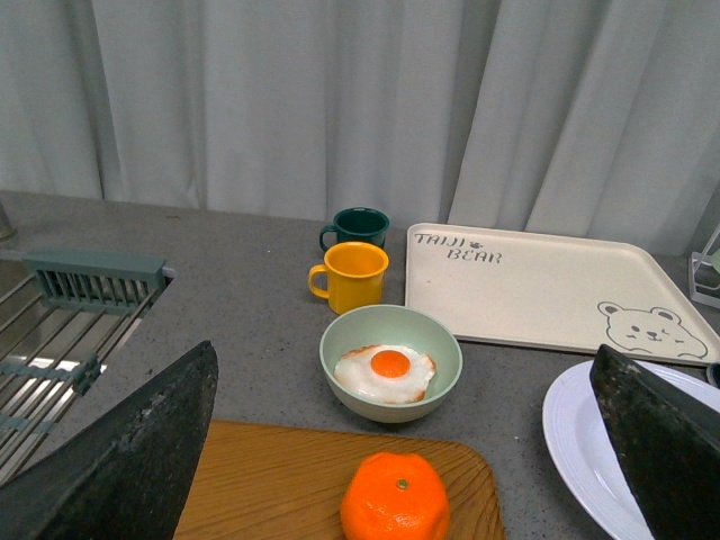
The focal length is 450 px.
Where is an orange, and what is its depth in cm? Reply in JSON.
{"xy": [395, 497], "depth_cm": 29.3}
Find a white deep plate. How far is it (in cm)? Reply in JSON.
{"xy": [575, 437], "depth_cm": 38.9}
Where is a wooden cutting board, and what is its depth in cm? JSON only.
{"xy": [294, 478], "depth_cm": 36.0}
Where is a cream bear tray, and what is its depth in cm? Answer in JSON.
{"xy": [541, 294], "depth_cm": 61.7}
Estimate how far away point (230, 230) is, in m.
0.727
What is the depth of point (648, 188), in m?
0.671
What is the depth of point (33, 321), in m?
0.613
